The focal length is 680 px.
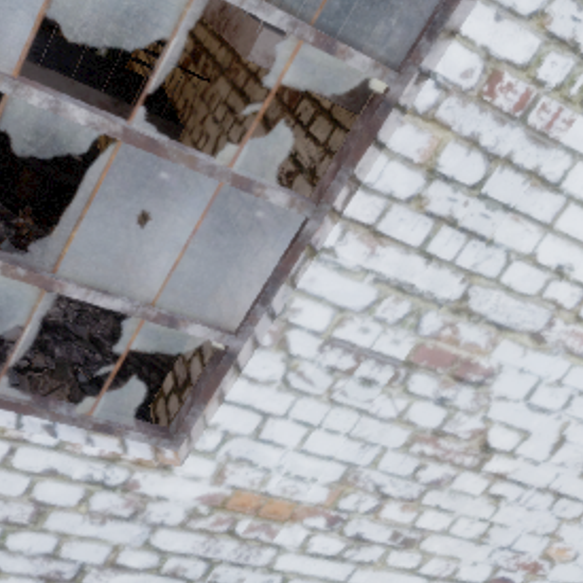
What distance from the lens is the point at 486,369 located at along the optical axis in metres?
5.51

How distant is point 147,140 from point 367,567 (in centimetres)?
436

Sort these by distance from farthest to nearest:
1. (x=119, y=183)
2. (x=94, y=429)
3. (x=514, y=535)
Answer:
(x=119, y=183)
(x=514, y=535)
(x=94, y=429)

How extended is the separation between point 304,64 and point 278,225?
6.25ft

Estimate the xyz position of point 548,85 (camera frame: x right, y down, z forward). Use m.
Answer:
(1.54, -1.29, 4.24)

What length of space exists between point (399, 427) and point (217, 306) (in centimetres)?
235

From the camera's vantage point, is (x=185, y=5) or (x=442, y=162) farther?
(x=185, y=5)

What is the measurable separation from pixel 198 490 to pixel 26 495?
1.23 m

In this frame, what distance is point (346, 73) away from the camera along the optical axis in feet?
16.8

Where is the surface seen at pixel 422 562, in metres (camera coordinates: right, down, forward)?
(1.06, 2.26, 6.64)

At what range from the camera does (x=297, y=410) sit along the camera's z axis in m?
5.12

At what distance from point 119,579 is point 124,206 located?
5.73m

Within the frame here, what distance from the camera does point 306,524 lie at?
586cm

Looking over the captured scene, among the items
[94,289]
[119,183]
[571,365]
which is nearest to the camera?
[94,289]

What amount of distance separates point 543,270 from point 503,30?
185 cm

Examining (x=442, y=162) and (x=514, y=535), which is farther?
(x=514, y=535)

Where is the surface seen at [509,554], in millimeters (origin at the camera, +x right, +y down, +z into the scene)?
(1879, 2255, 6982)

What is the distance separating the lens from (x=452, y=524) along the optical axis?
6.46 metres

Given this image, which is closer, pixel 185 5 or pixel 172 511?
pixel 172 511

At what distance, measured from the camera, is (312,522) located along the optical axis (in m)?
5.87

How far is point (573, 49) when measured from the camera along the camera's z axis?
4.15m

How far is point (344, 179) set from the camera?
432 centimetres

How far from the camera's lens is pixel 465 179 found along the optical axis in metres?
4.44
